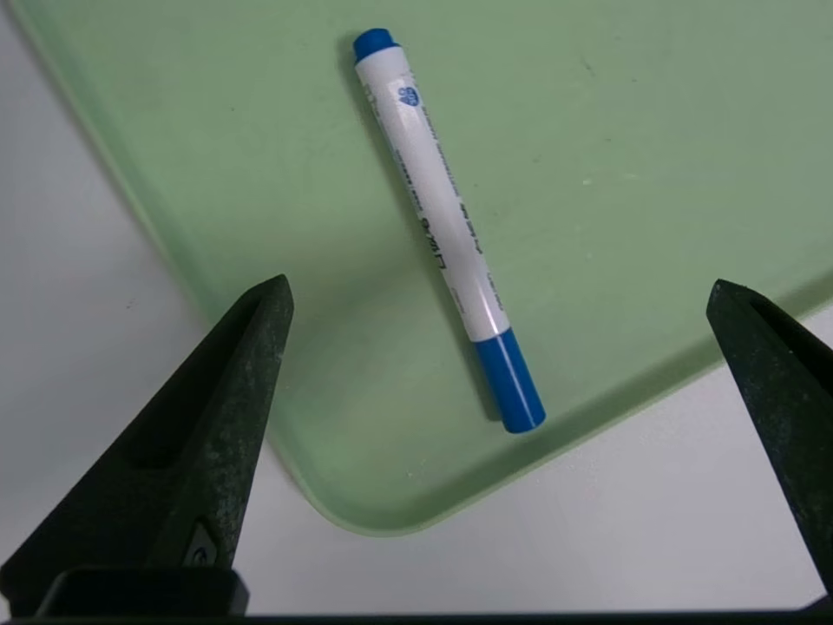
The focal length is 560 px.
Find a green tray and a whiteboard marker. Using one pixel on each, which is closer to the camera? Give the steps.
Green tray: pixel (757, 144), depth ~ 21.9 cm
Whiteboard marker: pixel (394, 96), depth ~ 17.7 cm
Depths: 17.7 < 21.9
Answer: whiteboard marker
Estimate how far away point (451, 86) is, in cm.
19.5
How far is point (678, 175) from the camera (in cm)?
21.5
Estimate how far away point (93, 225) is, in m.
0.184
